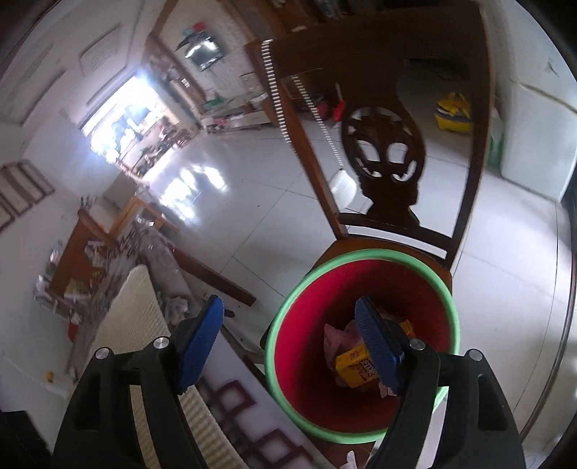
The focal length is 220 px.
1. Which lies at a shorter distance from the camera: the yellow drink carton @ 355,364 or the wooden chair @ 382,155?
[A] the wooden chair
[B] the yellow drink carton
B
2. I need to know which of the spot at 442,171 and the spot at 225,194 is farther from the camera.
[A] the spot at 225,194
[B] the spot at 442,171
A
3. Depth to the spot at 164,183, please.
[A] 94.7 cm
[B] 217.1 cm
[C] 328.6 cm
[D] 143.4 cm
C
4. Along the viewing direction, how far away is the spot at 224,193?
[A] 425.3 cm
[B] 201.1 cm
B
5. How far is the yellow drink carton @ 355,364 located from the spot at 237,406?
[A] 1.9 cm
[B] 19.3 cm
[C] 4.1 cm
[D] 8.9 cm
B
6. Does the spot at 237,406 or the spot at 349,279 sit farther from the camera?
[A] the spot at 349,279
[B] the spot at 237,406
A
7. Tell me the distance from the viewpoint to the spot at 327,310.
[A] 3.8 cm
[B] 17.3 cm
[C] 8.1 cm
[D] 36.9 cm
D
